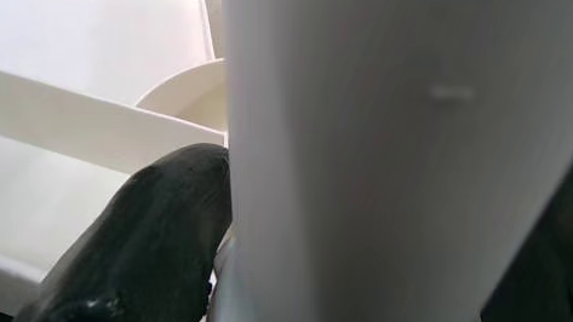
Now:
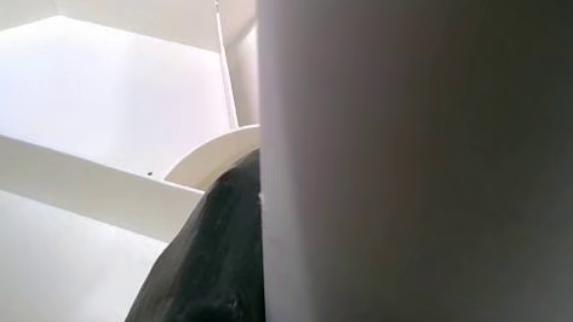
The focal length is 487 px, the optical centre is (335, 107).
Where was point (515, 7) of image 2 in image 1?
out of view
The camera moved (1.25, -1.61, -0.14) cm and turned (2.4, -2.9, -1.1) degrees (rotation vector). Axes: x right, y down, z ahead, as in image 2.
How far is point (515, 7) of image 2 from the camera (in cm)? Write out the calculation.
In image 1: out of view, so can't triangulate
Depth ≈ 4.3 cm
